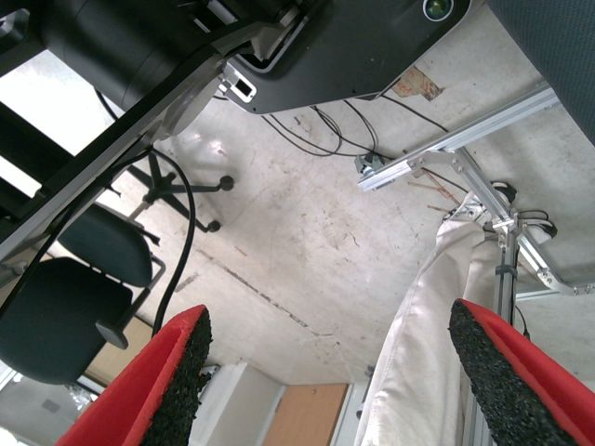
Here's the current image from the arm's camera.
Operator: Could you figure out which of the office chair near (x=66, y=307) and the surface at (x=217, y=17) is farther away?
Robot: The office chair near (x=66, y=307)
